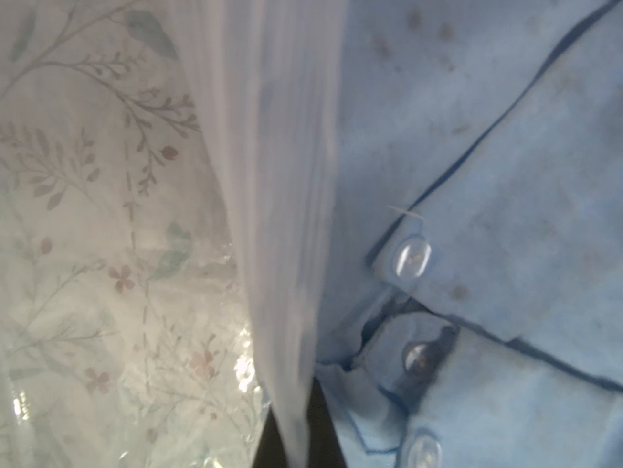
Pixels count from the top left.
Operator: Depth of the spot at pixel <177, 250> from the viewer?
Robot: Estimated at 13.2 cm.
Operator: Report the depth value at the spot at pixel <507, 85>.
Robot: About 9.3 cm.
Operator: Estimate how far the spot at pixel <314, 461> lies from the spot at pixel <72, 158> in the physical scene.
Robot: approx 13.9 cm
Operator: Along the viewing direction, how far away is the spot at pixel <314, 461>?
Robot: It's 6.5 cm away.
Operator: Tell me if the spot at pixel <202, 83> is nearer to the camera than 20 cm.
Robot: Yes.
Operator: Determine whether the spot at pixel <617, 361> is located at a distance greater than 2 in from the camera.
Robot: Yes.
